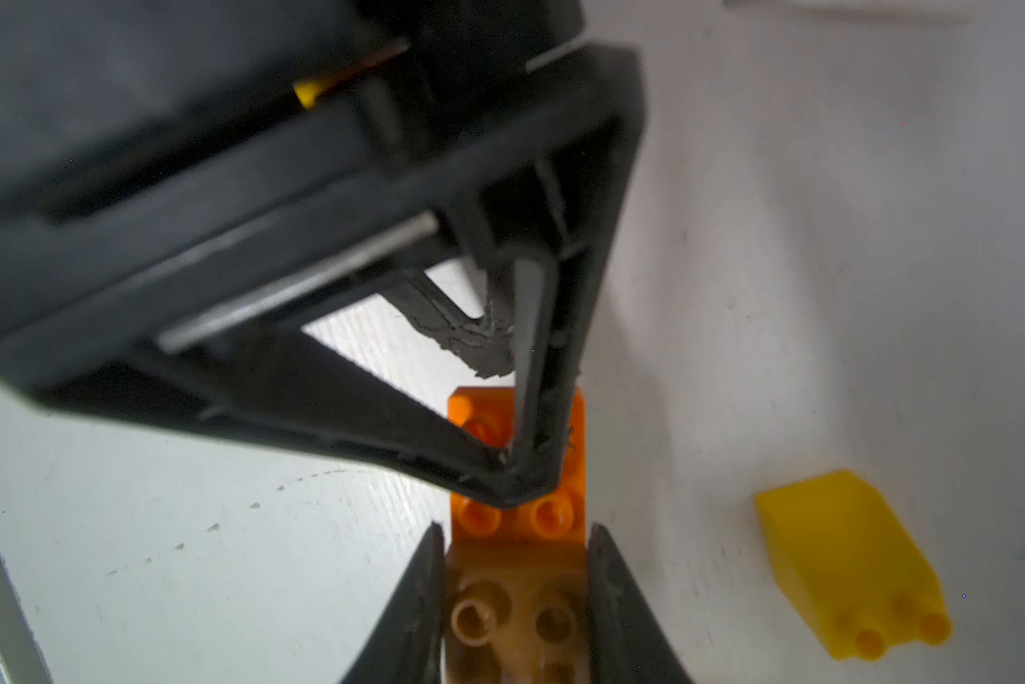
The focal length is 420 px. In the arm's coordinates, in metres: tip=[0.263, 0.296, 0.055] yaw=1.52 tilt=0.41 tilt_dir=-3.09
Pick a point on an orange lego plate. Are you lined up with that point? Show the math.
Orange lego plate: at (548, 518)
Where the gripper would land: (513, 551)
Gap right in the image ≈ 0.008 m
Gap up in the image ≈ 0.007 m
Image right, in the arm's axes = (cos(yaw), sin(yaw)) = (cos(1.52), sin(1.52)) = (0.051, 0.999)
Image up, in the arm's axes = (-sin(yaw), cos(yaw)) = (-0.999, 0.051)
Move = gap right * image right + gap up * image up = 0.008 * (0.051, 0.999) + 0.007 * (-0.999, 0.051) = (-0.007, 0.008) m
New position = tip + move = (0.263, 0.296) + (-0.007, 0.008) = (0.256, 0.304) m
Distance to move = sqrt((-0.007)^2 + 0.008^2) = 0.011 m
Lined up (within 0.02 m)? 0.011 < 0.02, so yes
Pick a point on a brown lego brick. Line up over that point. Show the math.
Brown lego brick: at (512, 614)
Where the gripper would land: (513, 551)
Gap right in the image ≈ 0.000 m
Gap up in the image ≈ -0.006 m
Image right, in the arm's axes = (cos(yaw), sin(yaw)) = (cos(1.52), sin(1.52)) = (0.051, 0.999)
Image up, in the arm's axes = (-sin(yaw), cos(yaw)) = (-0.999, 0.051)
Move = gap right * image right + gap up * image up = 0.000 * (0.051, 0.999) + (-0.006) * (-0.999, 0.051) = (0.006, 0.000) m
New position = tip + move = (0.263, 0.296) + (0.006, 0.000) = (0.269, 0.296) m
Distance to move = sqrt(0.006^2 + 0.000^2) = 0.006 m
Lined up already (within 0.02 m)? 0.006 < 0.02, so yes
